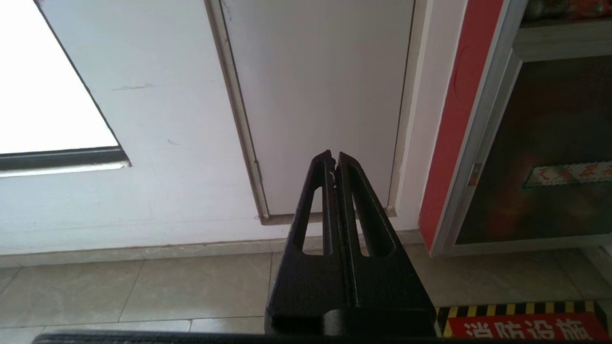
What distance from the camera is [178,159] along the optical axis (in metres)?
1.121

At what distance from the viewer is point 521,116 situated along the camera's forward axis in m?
0.808

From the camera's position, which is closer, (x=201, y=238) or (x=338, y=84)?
(x=338, y=84)

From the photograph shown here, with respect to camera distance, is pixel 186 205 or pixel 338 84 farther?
pixel 186 205

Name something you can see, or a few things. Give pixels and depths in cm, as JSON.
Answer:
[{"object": "yellow-black floor marking", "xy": [521, 324], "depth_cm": 113.5}]

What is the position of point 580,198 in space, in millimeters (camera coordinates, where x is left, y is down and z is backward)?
(-883, 93, -1022)

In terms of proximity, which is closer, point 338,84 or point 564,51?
point 564,51

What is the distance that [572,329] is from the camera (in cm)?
110.9

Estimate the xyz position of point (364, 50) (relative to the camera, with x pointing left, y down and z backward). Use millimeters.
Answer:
(-155, -350, -908)

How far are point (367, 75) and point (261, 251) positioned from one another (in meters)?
0.916

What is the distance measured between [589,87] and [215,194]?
46.96 inches

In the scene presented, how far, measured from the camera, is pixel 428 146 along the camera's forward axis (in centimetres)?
108.5

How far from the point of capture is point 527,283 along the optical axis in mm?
1250

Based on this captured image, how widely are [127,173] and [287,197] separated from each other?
619 millimetres

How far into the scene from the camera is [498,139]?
0.851m

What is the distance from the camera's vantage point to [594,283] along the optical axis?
4.050 ft

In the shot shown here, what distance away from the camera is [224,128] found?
3.408ft

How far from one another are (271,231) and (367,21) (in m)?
0.921
